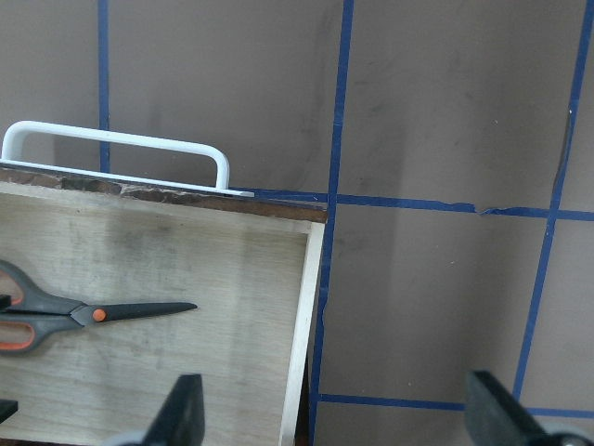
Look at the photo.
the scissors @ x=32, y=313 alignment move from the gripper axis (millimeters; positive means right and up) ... [-228, -32]
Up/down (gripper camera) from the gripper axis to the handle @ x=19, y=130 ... up
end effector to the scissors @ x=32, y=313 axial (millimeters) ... 184
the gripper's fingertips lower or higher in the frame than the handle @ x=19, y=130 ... lower
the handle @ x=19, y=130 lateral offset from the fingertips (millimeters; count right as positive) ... -211
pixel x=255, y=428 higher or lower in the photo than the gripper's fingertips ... lower
